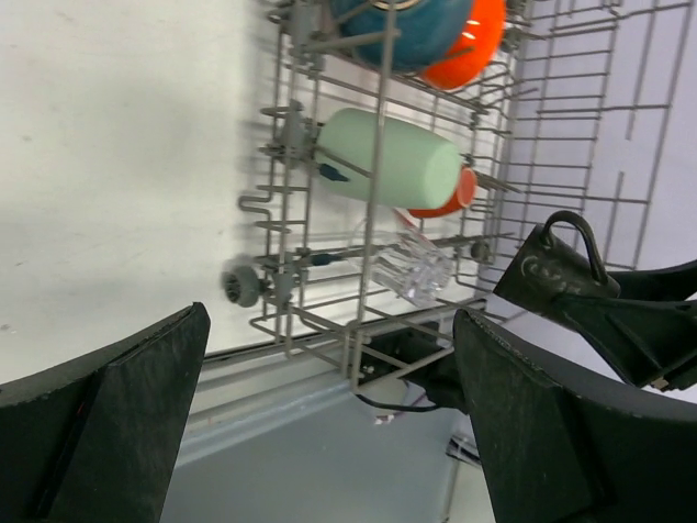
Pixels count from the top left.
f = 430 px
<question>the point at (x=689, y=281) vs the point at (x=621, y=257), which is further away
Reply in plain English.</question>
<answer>The point at (x=621, y=257) is further away.</answer>
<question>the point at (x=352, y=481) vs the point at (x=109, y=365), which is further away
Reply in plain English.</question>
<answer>The point at (x=352, y=481) is further away.</answer>
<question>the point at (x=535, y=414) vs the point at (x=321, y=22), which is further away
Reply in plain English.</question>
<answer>The point at (x=321, y=22) is further away.</answer>
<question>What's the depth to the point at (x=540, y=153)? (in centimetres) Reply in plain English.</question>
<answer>I'd estimate 69.2cm.</answer>
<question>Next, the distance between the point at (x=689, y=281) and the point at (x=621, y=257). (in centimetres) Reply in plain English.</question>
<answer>~39.2cm</answer>
